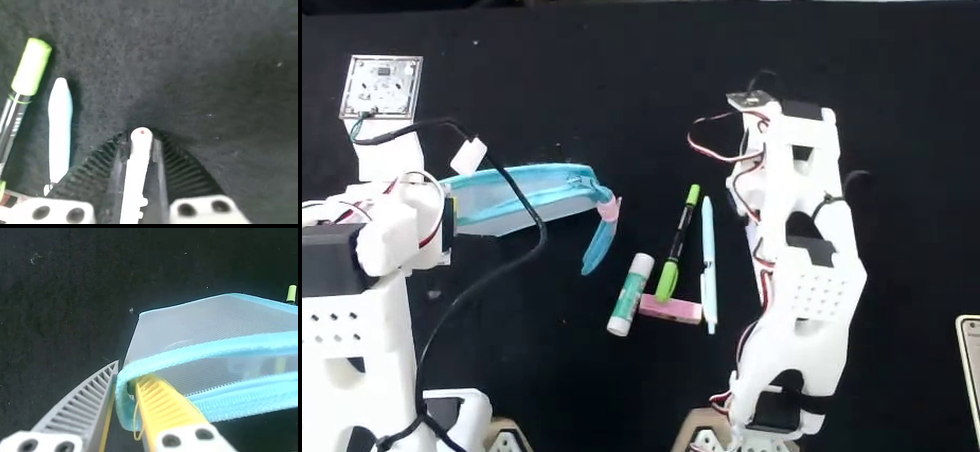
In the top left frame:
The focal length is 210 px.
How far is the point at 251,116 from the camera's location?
10.8 cm

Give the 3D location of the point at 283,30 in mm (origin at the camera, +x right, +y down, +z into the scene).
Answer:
(54, -32, 84)

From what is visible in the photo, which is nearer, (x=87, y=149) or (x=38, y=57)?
(x=38, y=57)

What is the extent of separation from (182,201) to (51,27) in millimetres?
89

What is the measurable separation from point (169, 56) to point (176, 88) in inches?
0.64

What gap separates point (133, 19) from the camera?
0.087 meters

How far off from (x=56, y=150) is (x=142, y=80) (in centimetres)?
6.8

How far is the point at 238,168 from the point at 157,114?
0.063 metres

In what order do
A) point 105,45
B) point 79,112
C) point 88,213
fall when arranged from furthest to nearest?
1. point 79,112
2. point 105,45
3. point 88,213

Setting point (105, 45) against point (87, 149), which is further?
point (87, 149)

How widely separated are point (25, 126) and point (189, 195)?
0.106 metres

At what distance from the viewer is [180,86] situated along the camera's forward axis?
0.334 ft

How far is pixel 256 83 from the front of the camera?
3.85 inches

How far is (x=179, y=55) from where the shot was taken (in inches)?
3.68

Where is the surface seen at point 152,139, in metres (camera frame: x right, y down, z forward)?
(0.004, 0.017, 0.119)

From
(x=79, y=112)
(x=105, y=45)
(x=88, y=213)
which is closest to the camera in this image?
(x=88, y=213)

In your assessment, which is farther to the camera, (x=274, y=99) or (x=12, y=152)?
(x=12, y=152)

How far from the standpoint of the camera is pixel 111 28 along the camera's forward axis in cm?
9.0

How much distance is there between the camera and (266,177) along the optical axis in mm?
132

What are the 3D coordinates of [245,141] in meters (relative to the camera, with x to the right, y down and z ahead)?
(0.055, 0.018, 0.117)

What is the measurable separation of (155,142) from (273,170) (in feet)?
0.245

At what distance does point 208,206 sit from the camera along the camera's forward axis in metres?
0.075

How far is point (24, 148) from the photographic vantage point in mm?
143
